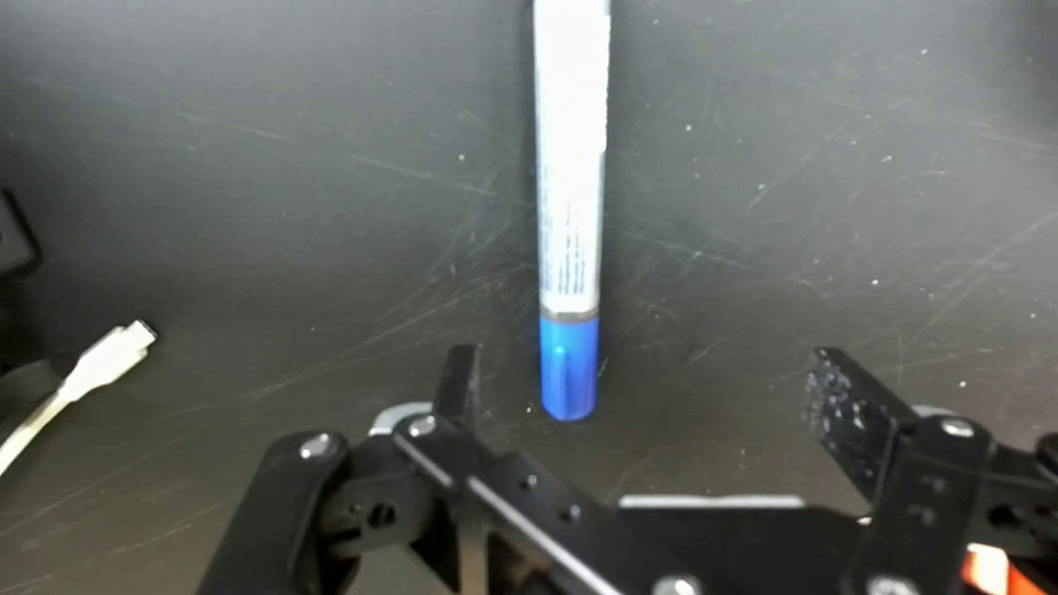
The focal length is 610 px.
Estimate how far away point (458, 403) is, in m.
0.127
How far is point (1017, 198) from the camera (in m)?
0.185
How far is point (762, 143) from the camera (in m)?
0.175
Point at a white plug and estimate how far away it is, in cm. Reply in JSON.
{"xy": [108, 359], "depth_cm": 18.4}
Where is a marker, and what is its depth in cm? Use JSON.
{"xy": [569, 206], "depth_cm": 16.4}
